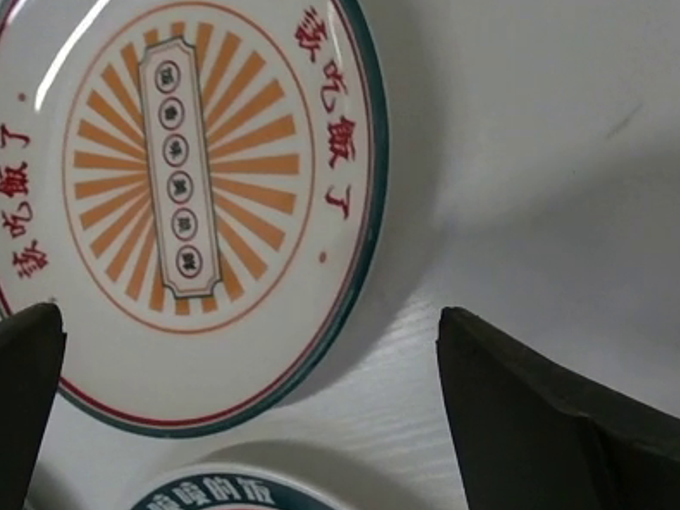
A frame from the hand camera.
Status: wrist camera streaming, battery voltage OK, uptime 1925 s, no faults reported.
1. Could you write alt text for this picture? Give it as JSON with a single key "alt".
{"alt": "A plate with an orange sunburst design and red Chinese characters on a pale table, with dark gripper fingers at the edges."}
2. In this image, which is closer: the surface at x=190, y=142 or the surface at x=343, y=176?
The surface at x=343, y=176.
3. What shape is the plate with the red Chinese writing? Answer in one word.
Round
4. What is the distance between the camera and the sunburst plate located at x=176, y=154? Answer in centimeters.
Approximately 25.3 cm.
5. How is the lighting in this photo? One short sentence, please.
The lighting is rather dim, with soft shadows on the table and a bright glare streak on the plate.
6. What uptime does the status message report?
1925 s
